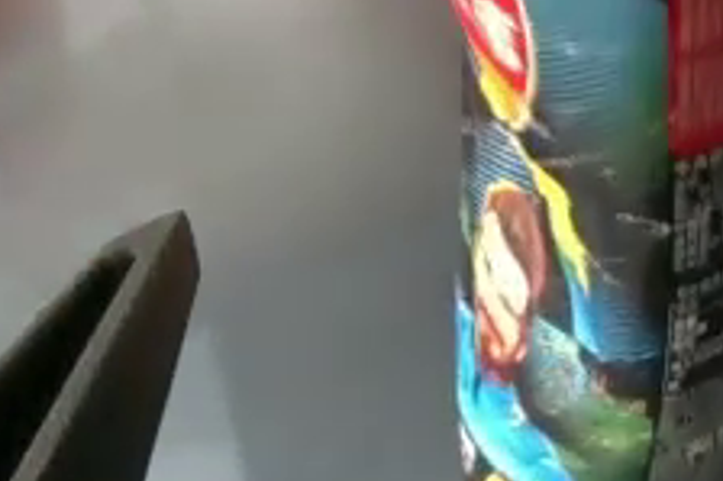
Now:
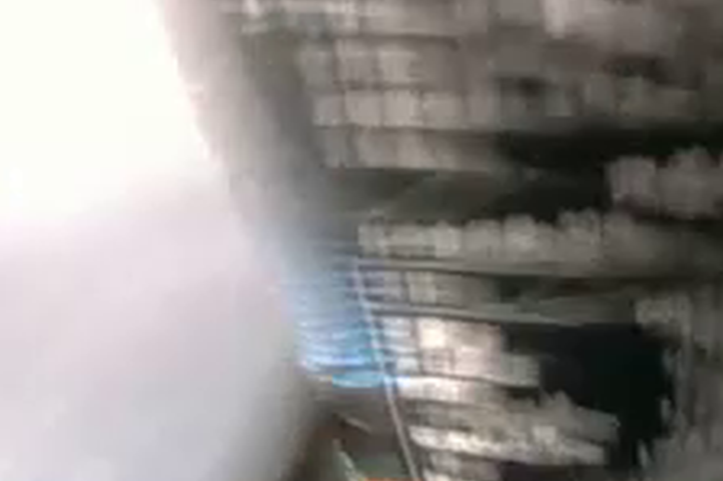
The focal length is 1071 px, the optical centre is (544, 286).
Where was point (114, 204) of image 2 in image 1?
[318, 231]
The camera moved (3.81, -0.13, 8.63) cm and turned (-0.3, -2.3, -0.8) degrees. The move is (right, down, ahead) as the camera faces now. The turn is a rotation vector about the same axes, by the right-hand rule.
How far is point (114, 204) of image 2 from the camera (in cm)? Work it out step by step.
In image 1: (318, 231)
Lens distortion: small
Without the rotation = (318, 231) rotated by (0.3, 2.3, 0.8) degrees = (363, 223)
Shift in x = 363 − 114 = 249 px
Pixels from centre = 363 − 544 = -181 px
Depth = (focal length × move right − pixels from centre × move ahead) ÷ shift = (1071 × 3.81 − (-181) × 8.63) ÷ 249 = (4080.51 − (-1562.03)) ÷ 249 = 5642.54 ÷ 249 = 22.7 cm
